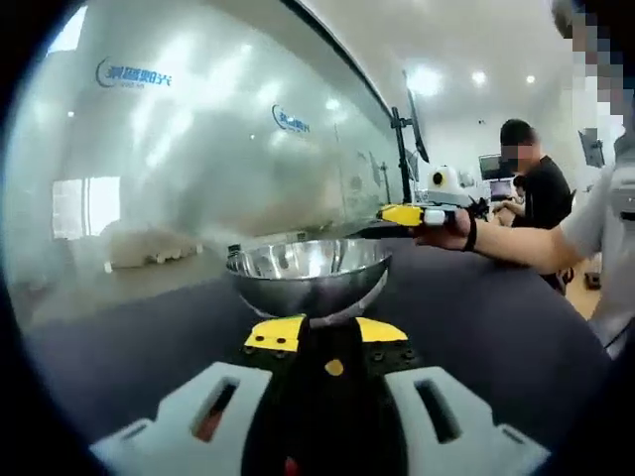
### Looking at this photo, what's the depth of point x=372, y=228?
~140.5 cm

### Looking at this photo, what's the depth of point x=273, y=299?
~17.4 cm

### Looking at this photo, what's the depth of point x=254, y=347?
~7.6 cm

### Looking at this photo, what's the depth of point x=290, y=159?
~85.7 cm

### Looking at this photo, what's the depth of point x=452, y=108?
~257.7 cm

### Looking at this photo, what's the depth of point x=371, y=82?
~193.0 cm

